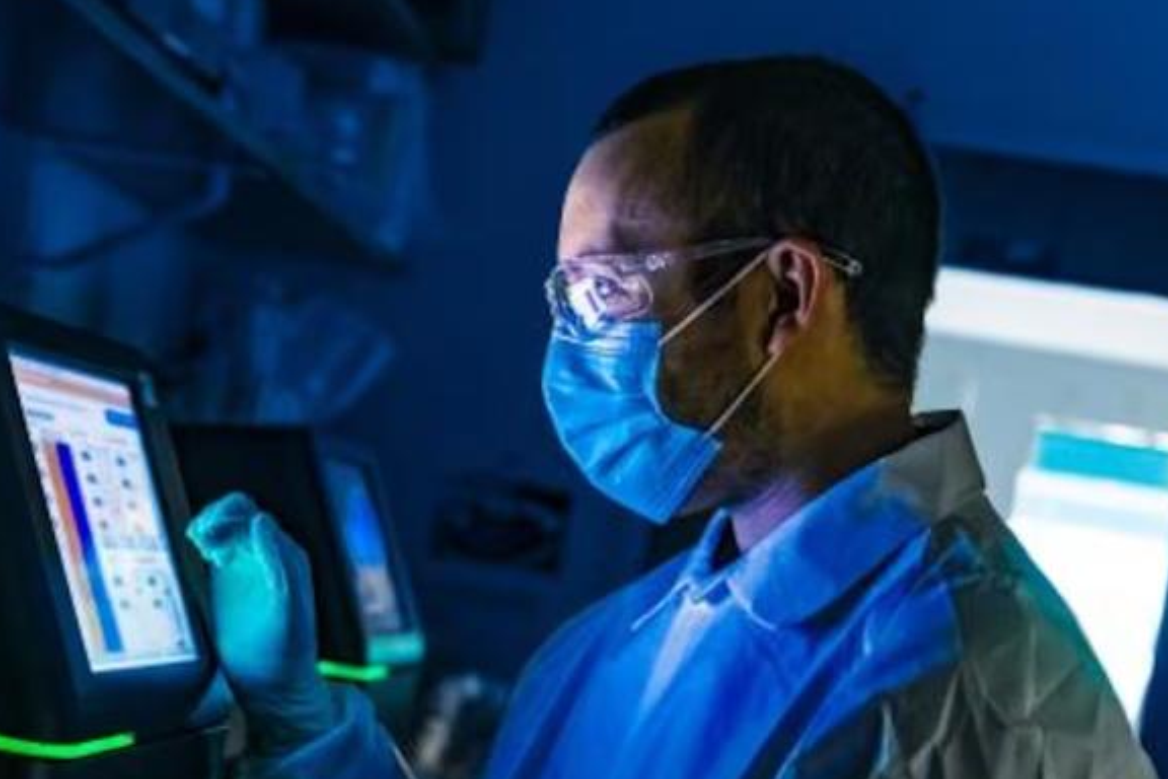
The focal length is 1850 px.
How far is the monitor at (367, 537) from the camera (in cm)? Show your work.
Opposite edges: (341, 461), (388, 637)
Physical size ~ 22.3 cm
Size in the image = sqrt((388 - 341)**2 + (637 - 461)**2) = 182 px
Distance = focal length * physical size / size in the image = 1850 * 22.3 / 182 = 226.7 cm
